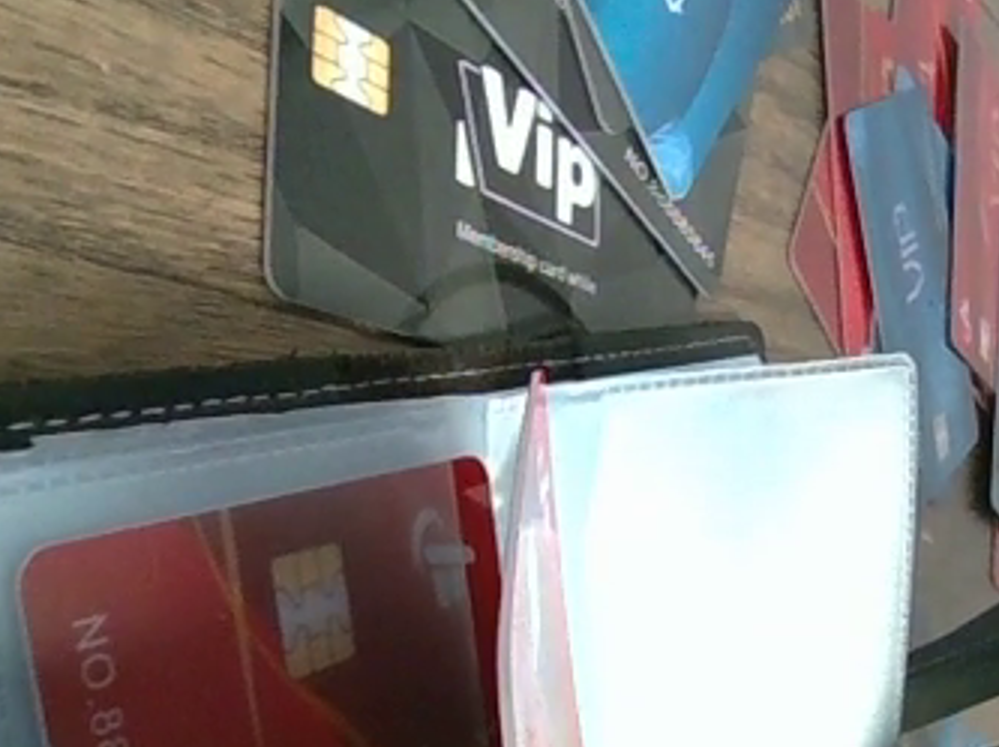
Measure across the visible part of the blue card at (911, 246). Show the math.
Physical size ≈ 8.7 cm
Opposite edges: (888, 98), (949, 483)
Apparent size = √((949 − 888)² + (483 − 98)²) = 390 px
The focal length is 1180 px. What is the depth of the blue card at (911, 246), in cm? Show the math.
Depth = focal length × physical size / apparent size = 1180 × 8.7 / 390 = 26.3 cm
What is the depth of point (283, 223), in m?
0.116
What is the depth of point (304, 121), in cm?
11.9
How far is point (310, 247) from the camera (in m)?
0.119
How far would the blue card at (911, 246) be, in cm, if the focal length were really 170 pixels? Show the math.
Depth = focal length × physical size / apparent size = 170 × 8.7 / 390 = 3.8 cm
